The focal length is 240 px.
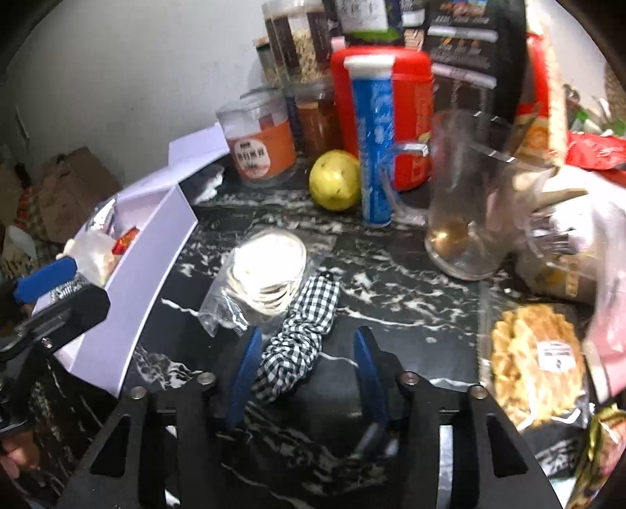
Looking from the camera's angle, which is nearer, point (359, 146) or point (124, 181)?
point (359, 146)

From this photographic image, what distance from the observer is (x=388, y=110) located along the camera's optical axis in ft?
0.43

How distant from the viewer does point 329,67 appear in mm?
191

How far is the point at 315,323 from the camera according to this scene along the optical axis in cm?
14.4

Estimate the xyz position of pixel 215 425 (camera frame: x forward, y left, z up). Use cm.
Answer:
(6.0, 2.9, -5.0)

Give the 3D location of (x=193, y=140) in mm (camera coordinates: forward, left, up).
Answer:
(419, 245, 271)

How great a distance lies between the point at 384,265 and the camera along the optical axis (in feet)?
0.61

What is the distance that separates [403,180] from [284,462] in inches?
10.31

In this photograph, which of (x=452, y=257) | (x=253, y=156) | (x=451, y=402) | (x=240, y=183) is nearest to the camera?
(x=451, y=402)

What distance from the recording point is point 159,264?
8.48 inches

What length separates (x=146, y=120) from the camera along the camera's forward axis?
47.6 centimetres

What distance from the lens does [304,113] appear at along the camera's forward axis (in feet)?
0.78

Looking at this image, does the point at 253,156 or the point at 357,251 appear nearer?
the point at 357,251

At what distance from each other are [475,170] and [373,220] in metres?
0.11

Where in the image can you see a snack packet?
[535, 361]

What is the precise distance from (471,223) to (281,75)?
29.5 cm

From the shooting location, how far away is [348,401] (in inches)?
5.10

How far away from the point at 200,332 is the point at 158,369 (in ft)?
0.17
